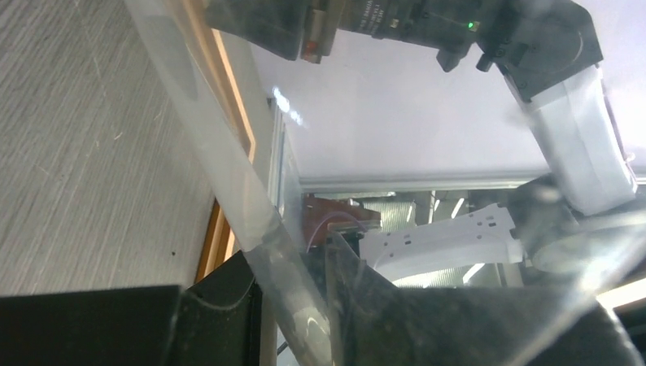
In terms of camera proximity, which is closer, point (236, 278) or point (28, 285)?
point (236, 278)

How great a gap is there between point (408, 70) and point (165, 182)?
0.466 meters

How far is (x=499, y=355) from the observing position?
0.031 meters

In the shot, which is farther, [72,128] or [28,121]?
[72,128]

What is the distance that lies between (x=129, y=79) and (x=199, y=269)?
164 millimetres

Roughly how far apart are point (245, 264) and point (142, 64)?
195mm

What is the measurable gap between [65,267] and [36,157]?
52 millimetres

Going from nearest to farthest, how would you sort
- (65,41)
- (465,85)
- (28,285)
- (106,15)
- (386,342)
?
1. (386,342)
2. (28,285)
3. (65,41)
4. (106,15)
5. (465,85)

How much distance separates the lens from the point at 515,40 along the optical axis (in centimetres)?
26.4

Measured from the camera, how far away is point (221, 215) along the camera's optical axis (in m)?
0.336

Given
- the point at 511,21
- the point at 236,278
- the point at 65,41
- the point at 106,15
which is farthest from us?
the point at 511,21

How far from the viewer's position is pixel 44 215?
14.9cm

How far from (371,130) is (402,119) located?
65mm

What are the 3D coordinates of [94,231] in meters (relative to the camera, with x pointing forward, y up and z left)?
(0.179, -0.025, 0.119)

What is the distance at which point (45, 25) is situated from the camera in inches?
5.97

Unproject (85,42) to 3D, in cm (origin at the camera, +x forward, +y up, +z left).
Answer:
(17.5, 7.2, 12.2)

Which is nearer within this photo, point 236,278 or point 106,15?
point 236,278

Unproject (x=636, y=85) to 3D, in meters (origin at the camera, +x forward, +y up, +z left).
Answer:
(0.599, 0.165, -0.530)

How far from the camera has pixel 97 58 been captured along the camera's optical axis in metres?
0.183

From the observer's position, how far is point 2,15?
13.2 cm

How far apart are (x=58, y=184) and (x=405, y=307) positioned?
17.9 centimetres

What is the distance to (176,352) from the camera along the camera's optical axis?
30mm

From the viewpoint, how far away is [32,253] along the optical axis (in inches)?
5.62
